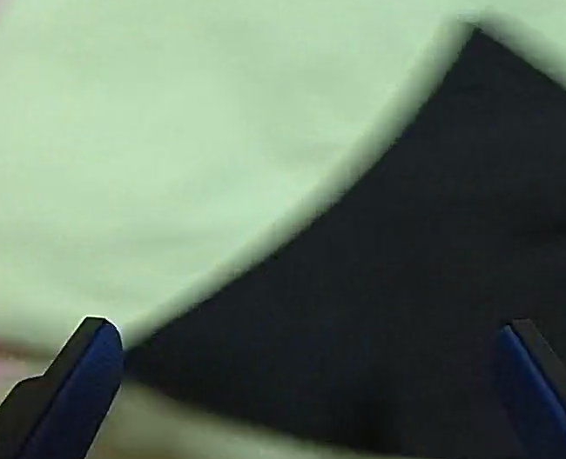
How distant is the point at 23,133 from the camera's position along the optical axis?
0.677 ft

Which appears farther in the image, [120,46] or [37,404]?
[120,46]

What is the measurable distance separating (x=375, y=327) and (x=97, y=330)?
13.6 centimetres

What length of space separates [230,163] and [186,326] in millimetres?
66

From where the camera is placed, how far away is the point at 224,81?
0.22 m

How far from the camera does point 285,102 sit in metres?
0.23

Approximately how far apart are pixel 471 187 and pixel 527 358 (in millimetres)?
153

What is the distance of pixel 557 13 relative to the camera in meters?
0.27

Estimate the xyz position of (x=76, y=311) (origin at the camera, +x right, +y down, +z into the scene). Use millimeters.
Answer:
(-78, 32, 194)

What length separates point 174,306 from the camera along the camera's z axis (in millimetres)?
203

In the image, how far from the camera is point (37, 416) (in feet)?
0.26

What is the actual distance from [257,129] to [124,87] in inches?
2.31

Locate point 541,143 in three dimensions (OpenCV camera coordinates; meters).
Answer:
(0.128, -0.041, 0.245)

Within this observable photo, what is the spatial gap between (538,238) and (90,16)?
0.753ft

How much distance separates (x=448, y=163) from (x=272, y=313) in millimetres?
103

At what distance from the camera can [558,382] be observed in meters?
0.08

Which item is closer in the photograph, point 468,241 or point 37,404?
point 37,404

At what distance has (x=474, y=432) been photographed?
0.21 m

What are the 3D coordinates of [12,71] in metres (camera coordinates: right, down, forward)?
(-0.120, -0.068, 0.211)

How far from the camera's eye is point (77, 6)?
0.715 ft
